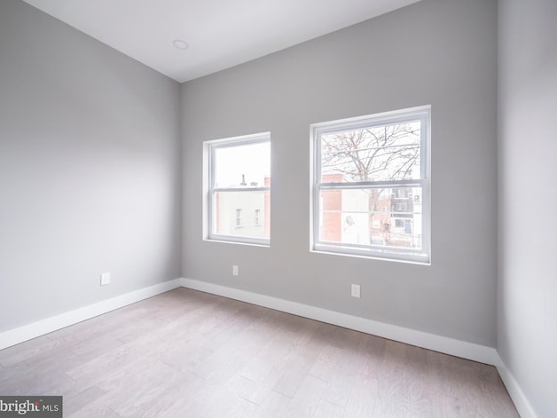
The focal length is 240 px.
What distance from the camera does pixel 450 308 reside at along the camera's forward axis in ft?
6.29

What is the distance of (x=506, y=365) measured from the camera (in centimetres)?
159

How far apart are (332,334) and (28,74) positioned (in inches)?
141

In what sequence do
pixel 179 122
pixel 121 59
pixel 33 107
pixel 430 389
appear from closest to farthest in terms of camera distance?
pixel 430 389, pixel 33 107, pixel 121 59, pixel 179 122

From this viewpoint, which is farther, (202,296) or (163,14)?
(202,296)

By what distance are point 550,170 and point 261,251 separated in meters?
2.39

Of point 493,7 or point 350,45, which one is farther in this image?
point 350,45

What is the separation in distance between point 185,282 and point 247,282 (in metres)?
1.09

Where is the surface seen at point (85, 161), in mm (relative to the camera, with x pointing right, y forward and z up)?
(-2015, 2497, 491)

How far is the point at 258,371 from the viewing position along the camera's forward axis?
1728 millimetres

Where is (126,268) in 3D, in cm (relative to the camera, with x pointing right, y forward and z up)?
(-182, 287, -71)

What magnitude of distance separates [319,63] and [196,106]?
5.94 ft

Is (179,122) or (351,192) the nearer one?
(351,192)

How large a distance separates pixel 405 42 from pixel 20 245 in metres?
3.78

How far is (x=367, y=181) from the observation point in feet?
7.68

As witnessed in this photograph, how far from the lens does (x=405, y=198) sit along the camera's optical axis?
219 centimetres

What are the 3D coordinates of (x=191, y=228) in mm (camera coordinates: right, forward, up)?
(-1262, 3456, -283)

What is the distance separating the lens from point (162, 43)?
8.67 ft

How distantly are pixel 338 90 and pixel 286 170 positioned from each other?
95cm

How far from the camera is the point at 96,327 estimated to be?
2337mm

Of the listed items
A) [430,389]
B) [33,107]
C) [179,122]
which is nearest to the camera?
[430,389]

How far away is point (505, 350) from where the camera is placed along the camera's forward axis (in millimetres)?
1629

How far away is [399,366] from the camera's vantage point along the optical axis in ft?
5.86
